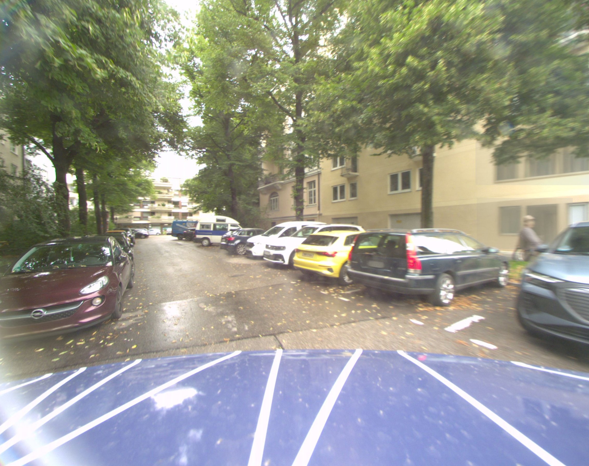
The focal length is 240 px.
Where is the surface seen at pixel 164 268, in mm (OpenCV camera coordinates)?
(-5440, 1485, 9510)

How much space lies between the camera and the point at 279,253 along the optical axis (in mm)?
8283

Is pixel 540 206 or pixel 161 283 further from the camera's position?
pixel 540 206

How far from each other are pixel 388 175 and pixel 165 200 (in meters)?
53.6

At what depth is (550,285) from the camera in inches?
114

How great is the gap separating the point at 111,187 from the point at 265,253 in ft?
82.9

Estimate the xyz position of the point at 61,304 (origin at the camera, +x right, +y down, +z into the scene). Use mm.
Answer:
(-3401, 1037, 3230)

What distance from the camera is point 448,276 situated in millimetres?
4531

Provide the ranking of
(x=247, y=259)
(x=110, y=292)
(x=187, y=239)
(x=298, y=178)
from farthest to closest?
(x=187, y=239) → (x=298, y=178) → (x=247, y=259) → (x=110, y=292)

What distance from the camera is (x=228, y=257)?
12.2m

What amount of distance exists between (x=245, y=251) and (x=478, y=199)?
471 inches

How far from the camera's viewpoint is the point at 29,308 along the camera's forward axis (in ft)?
10.1

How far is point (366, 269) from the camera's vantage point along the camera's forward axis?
494 centimetres

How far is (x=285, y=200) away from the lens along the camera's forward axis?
27481mm

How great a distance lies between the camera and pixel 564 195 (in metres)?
10.1

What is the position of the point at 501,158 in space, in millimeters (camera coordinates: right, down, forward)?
(12057, -4331, 14574)

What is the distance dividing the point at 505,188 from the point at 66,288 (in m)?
15.9

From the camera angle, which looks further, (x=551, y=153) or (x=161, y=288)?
(x=551, y=153)

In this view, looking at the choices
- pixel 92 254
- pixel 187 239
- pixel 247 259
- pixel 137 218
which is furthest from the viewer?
pixel 137 218

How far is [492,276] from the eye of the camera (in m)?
5.60

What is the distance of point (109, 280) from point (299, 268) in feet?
14.1

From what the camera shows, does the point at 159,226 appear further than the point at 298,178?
Yes

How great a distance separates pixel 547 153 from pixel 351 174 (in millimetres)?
11313
